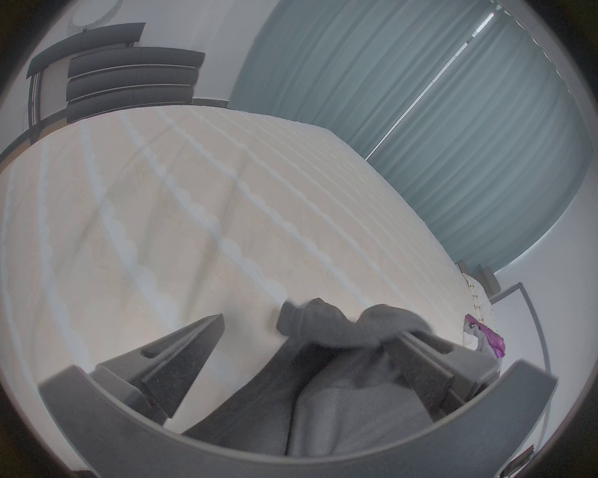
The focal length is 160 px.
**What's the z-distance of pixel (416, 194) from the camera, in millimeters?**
1095 millimeters

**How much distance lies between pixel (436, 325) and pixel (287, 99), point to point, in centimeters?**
178.2 centimeters

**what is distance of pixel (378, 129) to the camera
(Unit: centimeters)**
100.2 centimeters

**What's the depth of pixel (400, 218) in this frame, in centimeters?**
54.1 centimeters

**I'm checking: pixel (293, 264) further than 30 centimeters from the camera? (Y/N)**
N

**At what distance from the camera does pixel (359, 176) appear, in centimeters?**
56.0 centimeters

